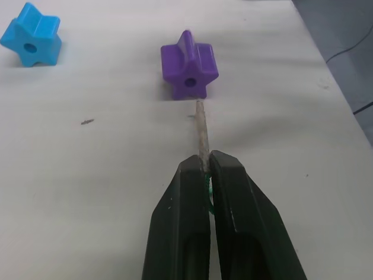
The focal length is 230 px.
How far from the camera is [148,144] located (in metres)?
0.130

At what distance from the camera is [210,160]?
0.294 ft

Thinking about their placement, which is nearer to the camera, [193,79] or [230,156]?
[230,156]

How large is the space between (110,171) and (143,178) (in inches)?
0.71

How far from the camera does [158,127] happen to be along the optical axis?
13.7cm

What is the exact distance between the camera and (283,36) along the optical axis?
20.0cm

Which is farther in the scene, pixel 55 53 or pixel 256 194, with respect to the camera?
pixel 55 53

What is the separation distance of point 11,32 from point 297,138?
0.201m

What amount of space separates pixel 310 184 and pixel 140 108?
4.14 inches

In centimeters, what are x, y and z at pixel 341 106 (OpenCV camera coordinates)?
(10.3, -2.3, 15.3)

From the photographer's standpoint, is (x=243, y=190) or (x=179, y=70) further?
(x=179, y=70)

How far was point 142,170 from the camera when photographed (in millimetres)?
120

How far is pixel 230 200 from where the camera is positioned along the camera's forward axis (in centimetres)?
6.6

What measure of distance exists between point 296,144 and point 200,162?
2.96 inches

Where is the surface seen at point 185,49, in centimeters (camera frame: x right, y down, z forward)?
(-0.1, -5.3, 13.5)

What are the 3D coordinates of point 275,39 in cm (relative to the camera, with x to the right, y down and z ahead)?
(7.6, -8.7, 19.7)

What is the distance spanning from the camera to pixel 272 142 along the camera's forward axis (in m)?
0.133

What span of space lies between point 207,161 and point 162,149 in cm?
3.5

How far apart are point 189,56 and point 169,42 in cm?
6.8

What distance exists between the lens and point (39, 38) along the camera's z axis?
15.6 centimetres

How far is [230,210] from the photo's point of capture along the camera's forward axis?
64 mm
